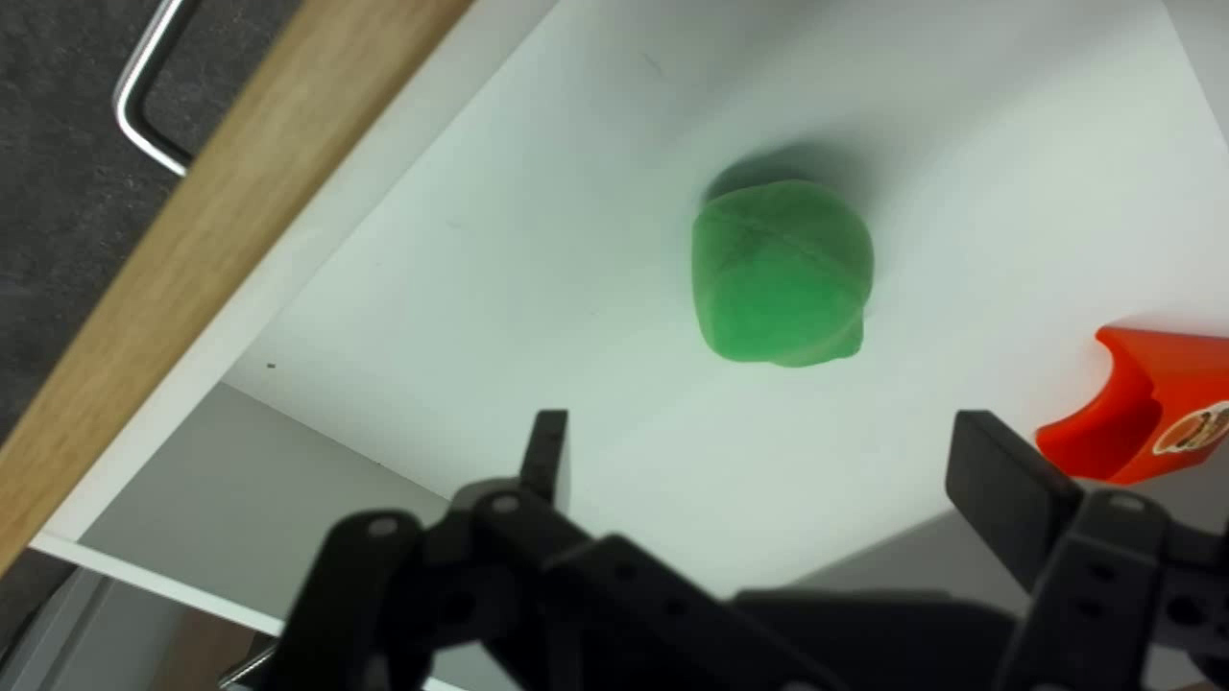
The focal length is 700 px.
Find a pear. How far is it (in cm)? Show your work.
Location: (783, 274)
Edges: (782, 178), (782, 366)
Size in the image = 366 - 178 = 188 px
Real size ≈ 6.5 cm
Distance = focal length * real size / size in the image = 700 * 6.5 / 188 = 24.2 cm
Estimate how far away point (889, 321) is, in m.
0.307
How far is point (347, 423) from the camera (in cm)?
34.5
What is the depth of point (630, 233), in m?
0.275
